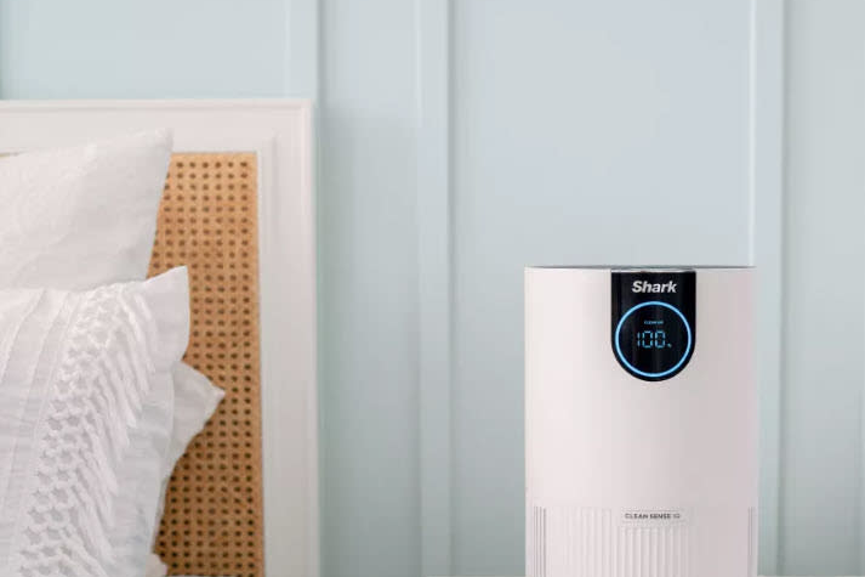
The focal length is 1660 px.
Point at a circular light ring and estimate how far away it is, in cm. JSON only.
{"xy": [638, 369], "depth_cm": 151.1}
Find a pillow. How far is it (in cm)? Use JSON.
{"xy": [183, 423], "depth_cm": 183.8}
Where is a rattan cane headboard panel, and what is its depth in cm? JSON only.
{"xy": [228, 362], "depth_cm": 193.6}
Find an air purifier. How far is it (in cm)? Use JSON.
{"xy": [642, 468], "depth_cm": 151.4}
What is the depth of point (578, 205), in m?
1.984
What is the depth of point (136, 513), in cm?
157.1
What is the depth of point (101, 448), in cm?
153.1
